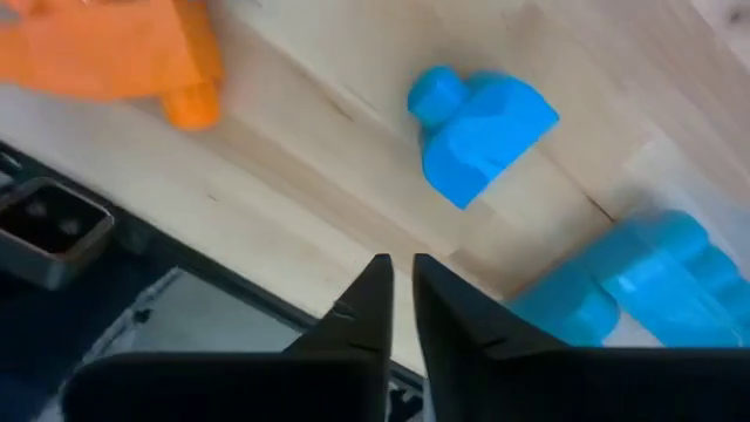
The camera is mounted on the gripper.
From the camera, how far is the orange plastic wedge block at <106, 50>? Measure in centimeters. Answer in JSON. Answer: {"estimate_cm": 16.3}
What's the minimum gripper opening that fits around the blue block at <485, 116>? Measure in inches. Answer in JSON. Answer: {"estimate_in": 2.1}
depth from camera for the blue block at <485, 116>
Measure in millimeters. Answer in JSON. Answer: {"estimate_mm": 172}
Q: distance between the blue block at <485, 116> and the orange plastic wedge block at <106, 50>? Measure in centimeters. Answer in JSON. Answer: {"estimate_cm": 16.9}
